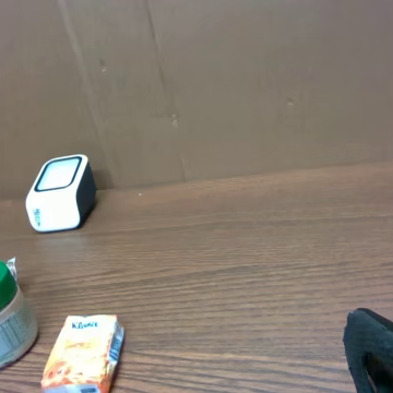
- object width the scanner at (61, 194): 4.6 inches.
